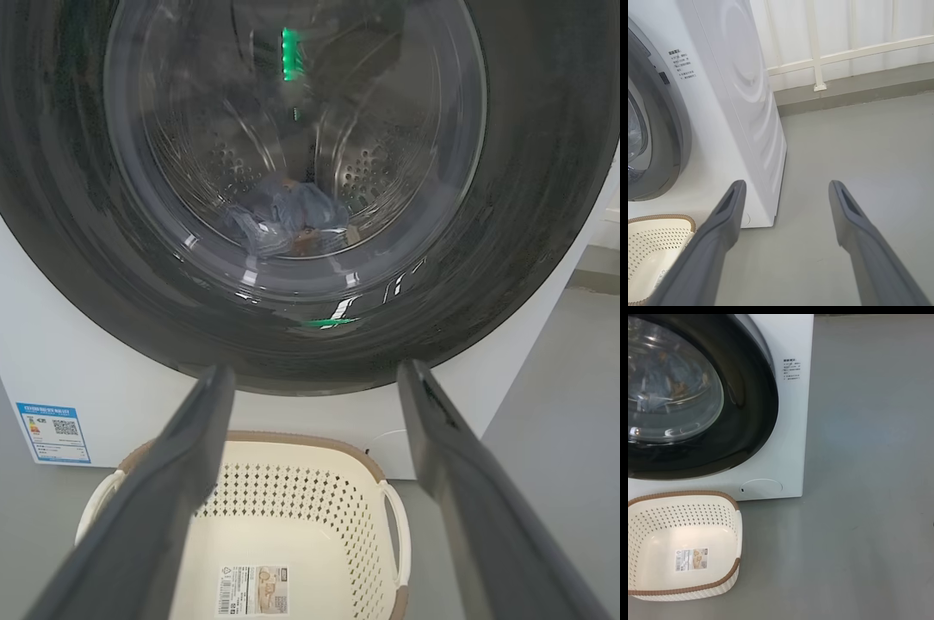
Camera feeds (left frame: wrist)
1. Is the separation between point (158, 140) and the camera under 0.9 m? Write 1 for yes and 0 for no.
1
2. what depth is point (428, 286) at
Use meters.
about 0.380 m
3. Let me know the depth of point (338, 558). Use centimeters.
about 50.7 cm
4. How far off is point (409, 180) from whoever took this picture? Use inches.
about 14.4 in
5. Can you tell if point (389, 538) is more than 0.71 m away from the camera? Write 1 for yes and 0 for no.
0
